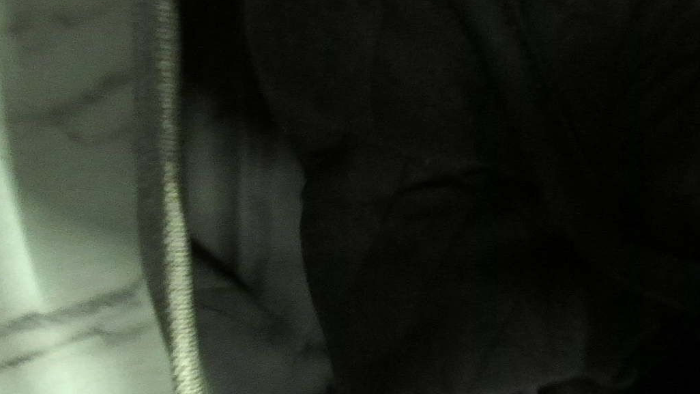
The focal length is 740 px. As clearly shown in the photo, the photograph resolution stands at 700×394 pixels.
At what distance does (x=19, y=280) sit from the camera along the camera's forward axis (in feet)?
1.154

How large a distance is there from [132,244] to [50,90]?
2.92 inches

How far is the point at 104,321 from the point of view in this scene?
1.159ft

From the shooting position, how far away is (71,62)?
0.343 m

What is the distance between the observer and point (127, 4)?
0.340 metres

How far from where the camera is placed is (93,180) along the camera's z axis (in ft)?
1.141

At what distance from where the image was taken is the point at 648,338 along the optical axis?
131mm

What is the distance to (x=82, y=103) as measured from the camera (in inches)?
13.57

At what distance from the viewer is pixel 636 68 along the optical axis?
15.8cm

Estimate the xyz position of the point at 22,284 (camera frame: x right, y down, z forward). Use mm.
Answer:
(-143, 40, 352)

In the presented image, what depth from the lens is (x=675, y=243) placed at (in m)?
0.129

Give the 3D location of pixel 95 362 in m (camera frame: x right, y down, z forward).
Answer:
(-0.114, 0.076, 0.355)

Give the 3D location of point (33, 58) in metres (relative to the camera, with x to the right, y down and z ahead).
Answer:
(-0.133, -0.058, 0.343)
